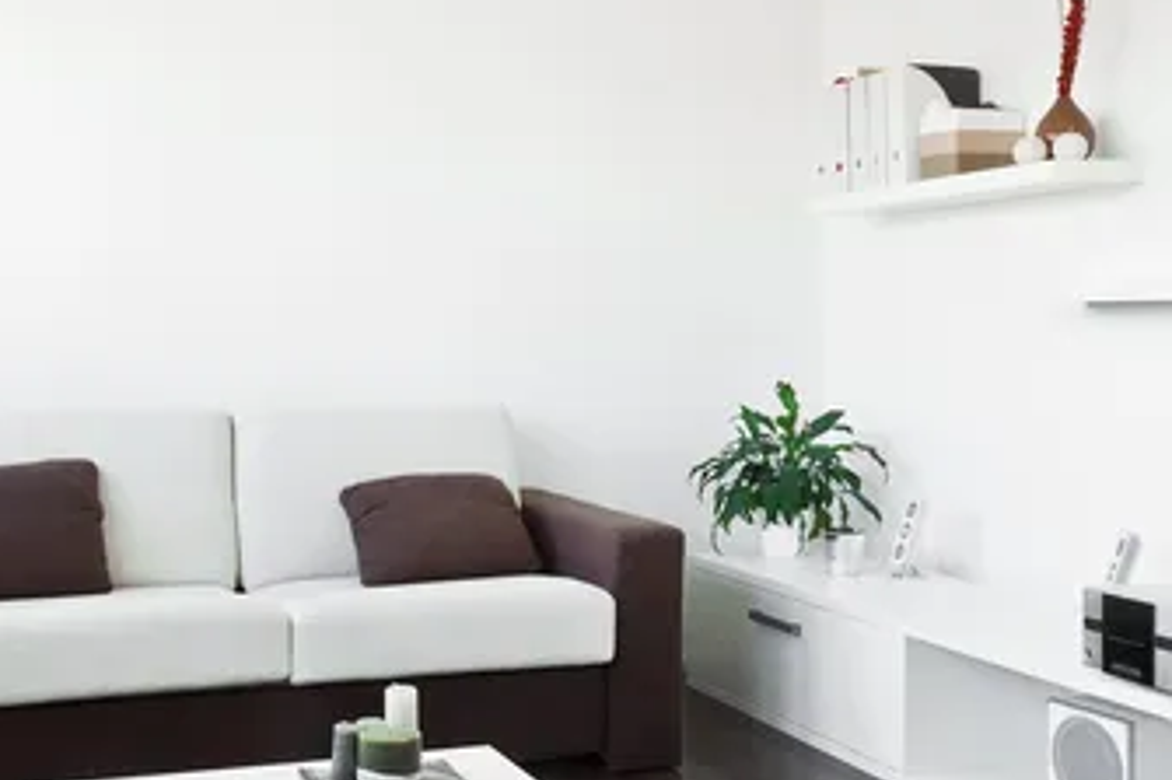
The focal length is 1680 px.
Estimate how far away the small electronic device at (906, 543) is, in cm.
476.0
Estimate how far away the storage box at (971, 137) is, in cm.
457.0
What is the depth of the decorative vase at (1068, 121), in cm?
418.4
